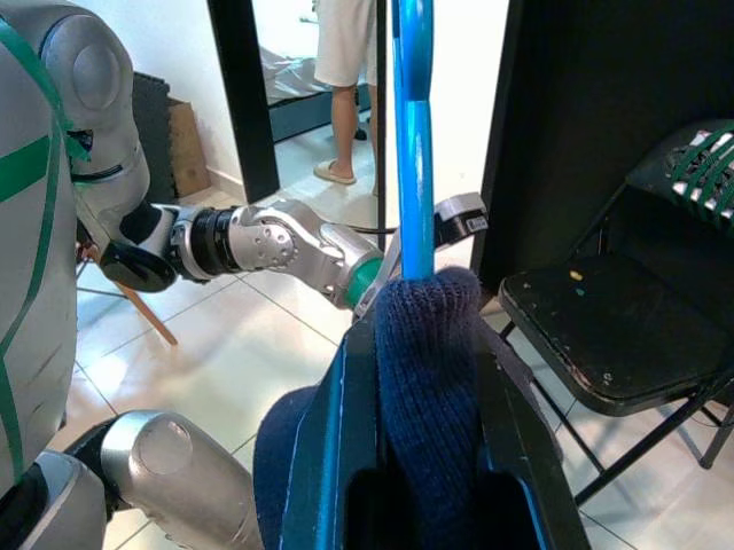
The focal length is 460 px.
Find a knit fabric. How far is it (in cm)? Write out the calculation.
Pixel: (427, 317)
Endpoints: (381, 409), (477, 409)
Span in the image = 477 - 381 = 96 px
Real span ≈ 1.5 cm
Depth = focal length × real span / span in the image = 460 × 1.5 / 96 = 7.2 cm
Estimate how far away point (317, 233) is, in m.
0.38
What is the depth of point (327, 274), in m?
0.37
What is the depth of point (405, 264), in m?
0.08
